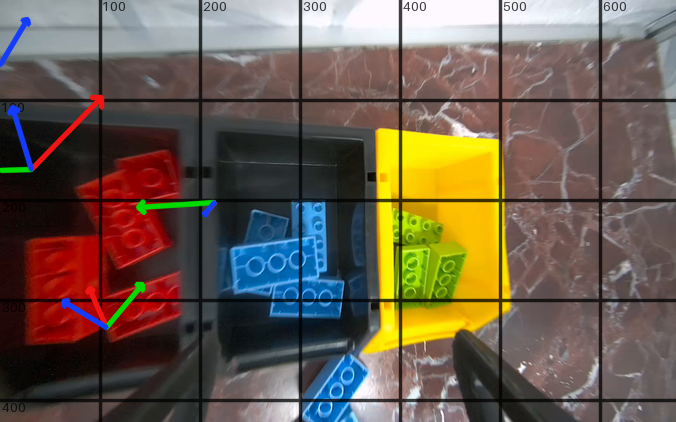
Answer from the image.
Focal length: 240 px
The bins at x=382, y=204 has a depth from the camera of 0.178 metres.
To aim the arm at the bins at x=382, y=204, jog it 0.034 metres to the right and 0.011 metres up.
